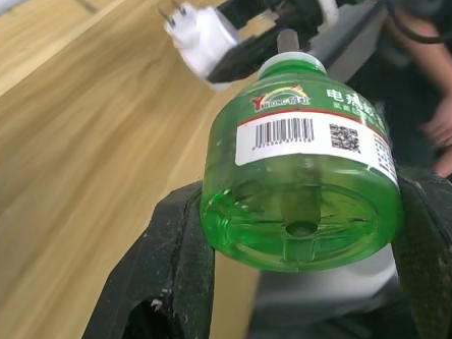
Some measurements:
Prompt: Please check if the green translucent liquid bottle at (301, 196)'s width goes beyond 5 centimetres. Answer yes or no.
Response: No.

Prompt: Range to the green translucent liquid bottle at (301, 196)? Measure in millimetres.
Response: About 76 millimetres.

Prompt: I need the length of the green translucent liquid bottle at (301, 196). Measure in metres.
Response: Estimated 0.057 metres.

